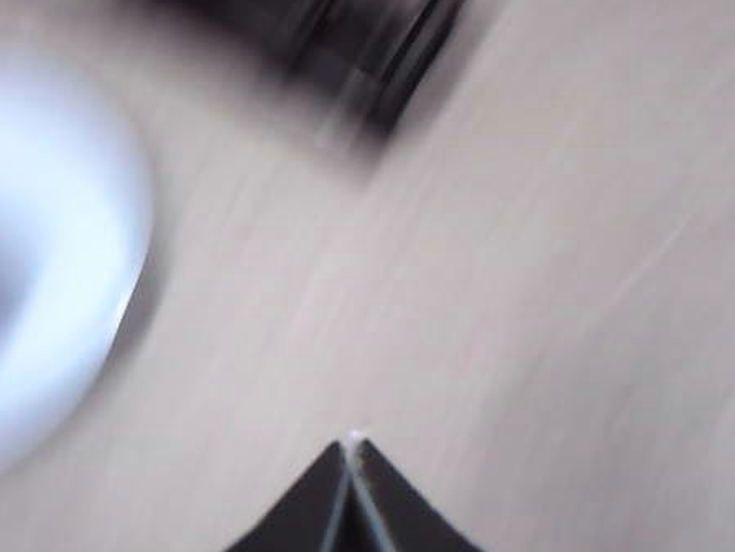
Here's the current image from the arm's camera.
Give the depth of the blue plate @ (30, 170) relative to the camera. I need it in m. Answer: 0.415 meters
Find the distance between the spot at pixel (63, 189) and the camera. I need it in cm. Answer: 41.4 centimeters
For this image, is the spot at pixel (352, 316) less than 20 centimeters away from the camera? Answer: No
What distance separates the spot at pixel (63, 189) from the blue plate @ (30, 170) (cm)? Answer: 2.2 centimeters
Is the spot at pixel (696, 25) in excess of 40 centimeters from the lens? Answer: Yes
